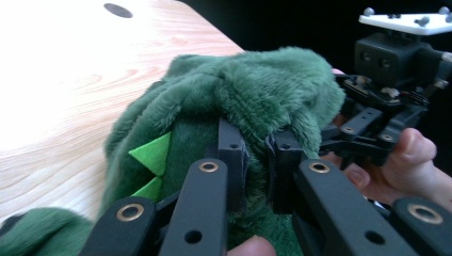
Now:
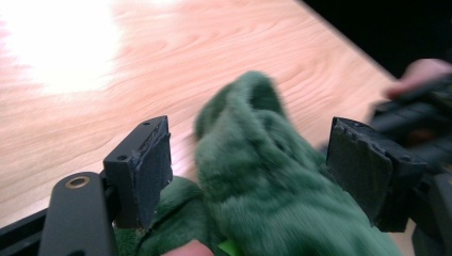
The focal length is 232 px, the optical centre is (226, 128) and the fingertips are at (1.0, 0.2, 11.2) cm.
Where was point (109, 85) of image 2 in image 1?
[39, 118]
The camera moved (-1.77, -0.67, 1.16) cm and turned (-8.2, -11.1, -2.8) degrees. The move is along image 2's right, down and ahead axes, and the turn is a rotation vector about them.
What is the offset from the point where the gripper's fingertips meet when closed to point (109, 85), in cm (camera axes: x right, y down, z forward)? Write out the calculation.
Match in image 1: (39, 118)
Lens distortion: small
With the camera's turn undone = (39, 118) rotated by (8.2, 11.1, 2.8) degrees = (103, 80)
Shift in x = 103 − 109 = -6 px, too small to triangulate
Estimated depth ≈ 20.7 cm
Right of the camera = (x − centre x) × depth ÷ focal length = (109 − 226) × 20.7 ÷ 232 = -10.4 cm
Down from the camera = (y − centre y) × depth ÷ focal length = (85 − 128) × 20.7 ÷ 232 = -3.8 cm
Offset = (right, down, depth) − fingertips = (-10.4, -3.8, 20.7) − (1.0, 0.2, 11.2) = (-11.4, -4.0, 9.5) cm
Would closing now pinch that exact spot? no
